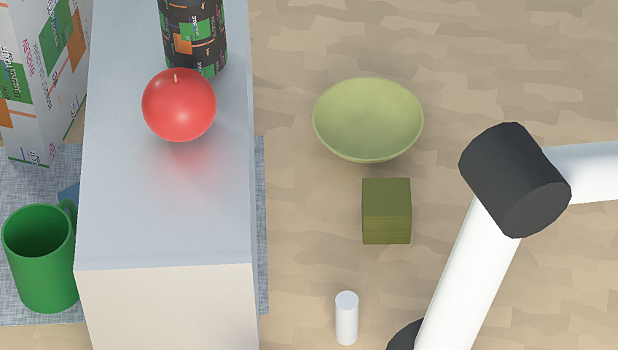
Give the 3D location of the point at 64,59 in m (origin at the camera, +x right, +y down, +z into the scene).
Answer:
(-0.305, -0.144, 1.720)

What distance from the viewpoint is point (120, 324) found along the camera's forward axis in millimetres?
1461

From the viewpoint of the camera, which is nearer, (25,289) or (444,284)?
(444,284)

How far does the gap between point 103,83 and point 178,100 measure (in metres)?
0.147

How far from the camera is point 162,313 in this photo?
4.751 feet

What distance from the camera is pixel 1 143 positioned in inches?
103.05

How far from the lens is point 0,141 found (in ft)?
8.595

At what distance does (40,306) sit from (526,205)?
0.651 meters

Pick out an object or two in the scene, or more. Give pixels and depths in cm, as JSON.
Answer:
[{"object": "block", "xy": [386, 211], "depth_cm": 162.7}, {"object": "cylinder", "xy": [346, 317], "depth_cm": 153.4}]

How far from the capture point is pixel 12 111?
5.498ft

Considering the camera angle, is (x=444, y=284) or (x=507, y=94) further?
(x=507, y=94)

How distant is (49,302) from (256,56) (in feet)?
1.542

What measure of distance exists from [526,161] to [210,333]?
0.443 meters

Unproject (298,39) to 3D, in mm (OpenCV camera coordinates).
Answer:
(-14, -185, 1884)

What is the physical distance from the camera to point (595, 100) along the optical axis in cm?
180.6

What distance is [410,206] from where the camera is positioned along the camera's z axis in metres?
1.631

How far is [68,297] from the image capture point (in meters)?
1.602
